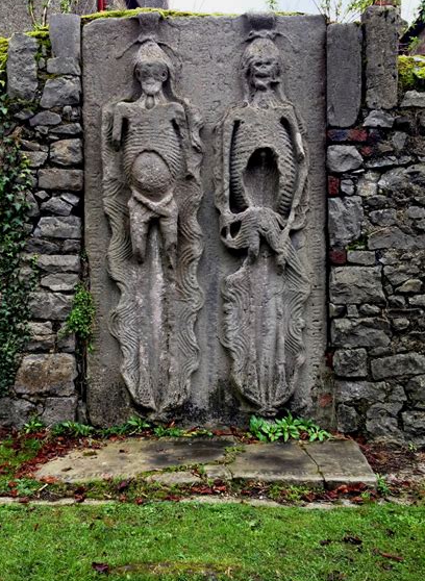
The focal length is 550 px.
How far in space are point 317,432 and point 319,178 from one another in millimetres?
2182

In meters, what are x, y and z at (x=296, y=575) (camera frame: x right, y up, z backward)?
(0.40, -1.37, -2.65)

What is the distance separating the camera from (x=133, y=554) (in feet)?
9.14

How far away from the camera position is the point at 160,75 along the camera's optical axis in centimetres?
474

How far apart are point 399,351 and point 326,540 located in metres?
2.08

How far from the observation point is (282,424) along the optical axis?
4659mm

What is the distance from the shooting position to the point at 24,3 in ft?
26.8

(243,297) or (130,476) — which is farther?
(243,297)

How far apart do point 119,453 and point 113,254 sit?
5.46 ft

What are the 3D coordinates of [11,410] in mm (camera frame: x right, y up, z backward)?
(-1685, -1011, -4630)

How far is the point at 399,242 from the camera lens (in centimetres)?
468

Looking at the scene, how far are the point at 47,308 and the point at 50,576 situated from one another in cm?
247

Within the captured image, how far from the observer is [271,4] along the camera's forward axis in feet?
21.4

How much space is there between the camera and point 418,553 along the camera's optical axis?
114 inches

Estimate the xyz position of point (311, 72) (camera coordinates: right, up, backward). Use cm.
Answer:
(87, 192, -491)

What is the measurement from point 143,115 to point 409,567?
3791mm

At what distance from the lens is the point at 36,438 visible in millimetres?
4444

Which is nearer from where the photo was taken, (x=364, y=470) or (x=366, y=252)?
(x=364, y=470)

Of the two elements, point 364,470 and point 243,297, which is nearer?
point 364,470

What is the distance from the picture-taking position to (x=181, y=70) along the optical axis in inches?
194

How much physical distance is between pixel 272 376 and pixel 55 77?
125 inches
